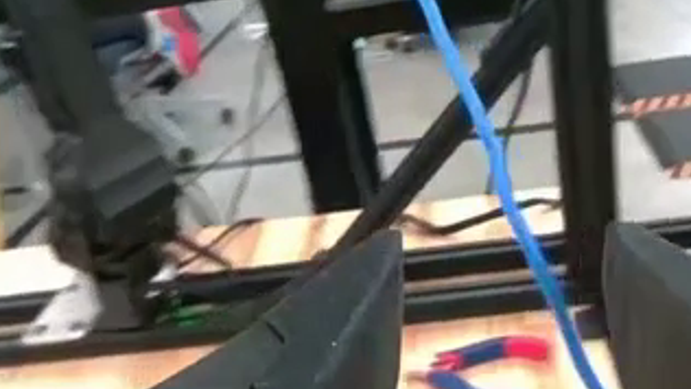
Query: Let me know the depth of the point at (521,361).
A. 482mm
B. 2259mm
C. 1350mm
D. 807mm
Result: A
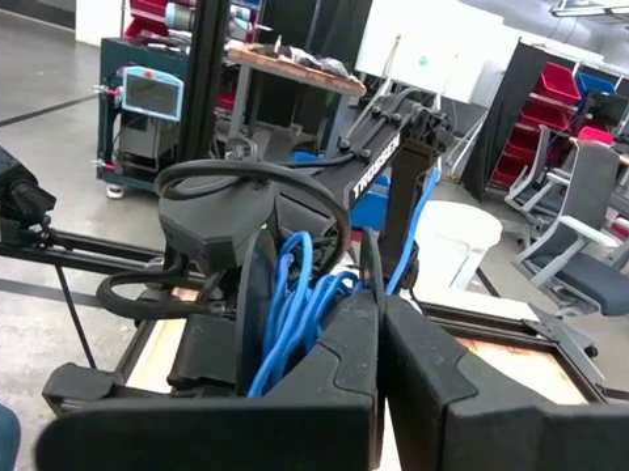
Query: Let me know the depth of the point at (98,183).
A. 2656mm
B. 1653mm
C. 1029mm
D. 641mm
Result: A
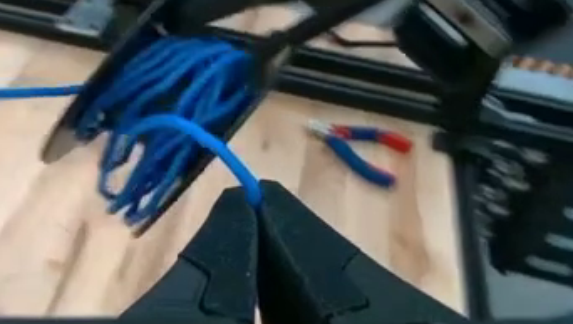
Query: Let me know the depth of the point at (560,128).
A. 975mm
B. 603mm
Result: B
